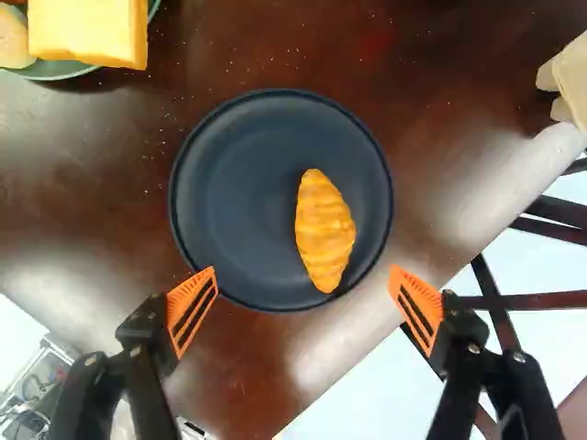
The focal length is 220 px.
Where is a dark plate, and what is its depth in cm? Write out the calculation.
Position in the image: (230, 183)
Edges: (168, 200), (392, 200)
Span in pixels = 392 - 168 = 224 px
True span ≈ 25.6 cm
Depth = focal length × true span / span in pixels = 220 × 25.6 / 224 = 25.1 cm
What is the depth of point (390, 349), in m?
1.194
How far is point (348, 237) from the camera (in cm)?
23.5
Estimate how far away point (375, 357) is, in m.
1.194
